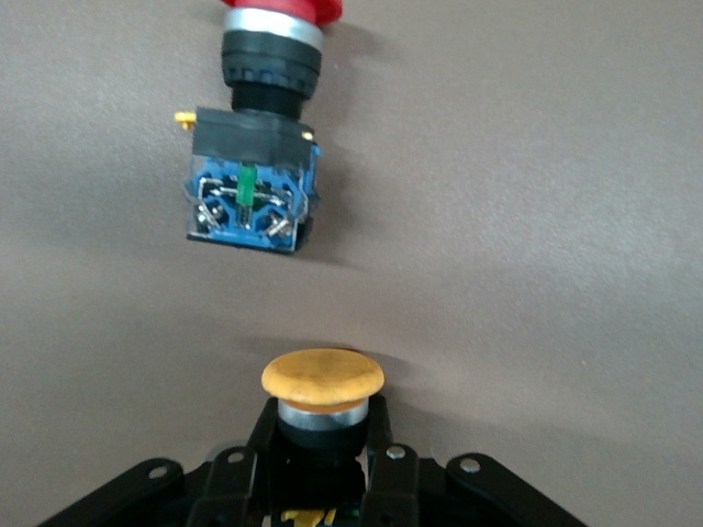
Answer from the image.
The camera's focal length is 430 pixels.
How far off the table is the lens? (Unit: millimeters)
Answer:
151 millimetres
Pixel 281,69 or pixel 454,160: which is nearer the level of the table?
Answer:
pixel 454,160
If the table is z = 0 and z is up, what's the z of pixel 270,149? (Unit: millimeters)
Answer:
29 millimetres
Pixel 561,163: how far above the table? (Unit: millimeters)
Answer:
0 millimetres
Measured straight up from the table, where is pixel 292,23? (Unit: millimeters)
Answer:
29 millimetres
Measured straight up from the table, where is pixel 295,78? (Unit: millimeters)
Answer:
26 millimetres
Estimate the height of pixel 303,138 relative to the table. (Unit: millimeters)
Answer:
24 millimetres
